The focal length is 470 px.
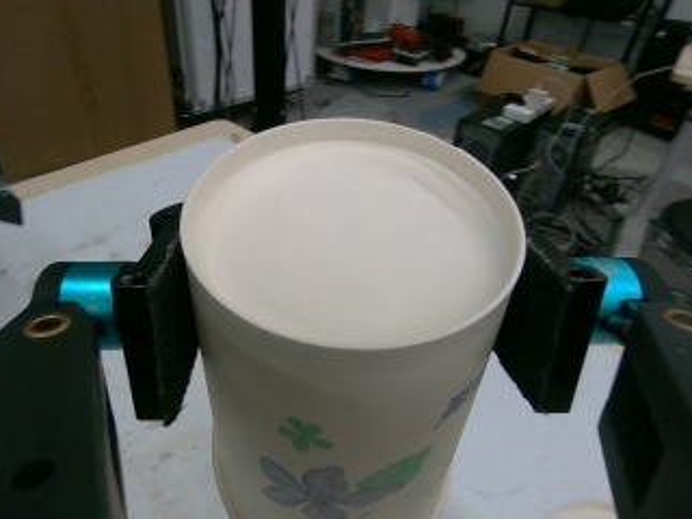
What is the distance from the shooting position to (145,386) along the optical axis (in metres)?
0.079

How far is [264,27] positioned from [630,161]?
5.800 feet

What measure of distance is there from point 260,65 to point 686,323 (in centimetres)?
153.2

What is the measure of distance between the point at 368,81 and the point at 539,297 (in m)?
3.035

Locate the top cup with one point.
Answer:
[351, 325]

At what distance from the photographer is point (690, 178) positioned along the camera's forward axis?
6.800 ft

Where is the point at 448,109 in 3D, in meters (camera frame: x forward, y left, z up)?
(2.648, -0.557, 0.828)

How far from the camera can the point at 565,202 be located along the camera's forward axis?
186.0 cm

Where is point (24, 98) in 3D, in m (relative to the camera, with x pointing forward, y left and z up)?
(1.550, 1.136, 0.572)

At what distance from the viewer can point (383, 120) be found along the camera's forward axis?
96.85 inches

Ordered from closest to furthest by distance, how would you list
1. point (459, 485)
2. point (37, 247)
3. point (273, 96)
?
point (459, 485)
point (37, 247)
point (273, 96)

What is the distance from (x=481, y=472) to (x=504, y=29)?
127.33 inches

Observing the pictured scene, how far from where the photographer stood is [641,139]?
2455mm

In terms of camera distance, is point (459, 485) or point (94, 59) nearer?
point (459, 485)

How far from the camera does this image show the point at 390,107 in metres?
2.603

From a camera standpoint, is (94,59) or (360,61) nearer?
(94,59)

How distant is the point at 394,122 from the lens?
8.047 ft

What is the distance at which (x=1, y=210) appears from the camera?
363 millimetres
